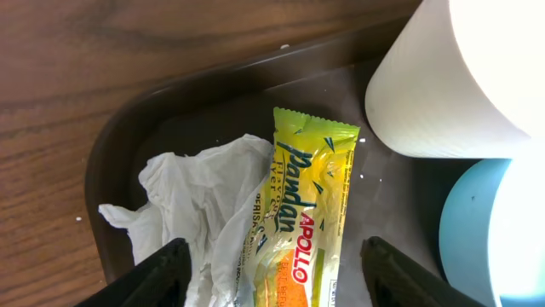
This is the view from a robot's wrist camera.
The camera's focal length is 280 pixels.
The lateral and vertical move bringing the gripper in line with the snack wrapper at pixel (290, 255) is 8 mm right and 19 mm down.
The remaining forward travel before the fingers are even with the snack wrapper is 17 mm.
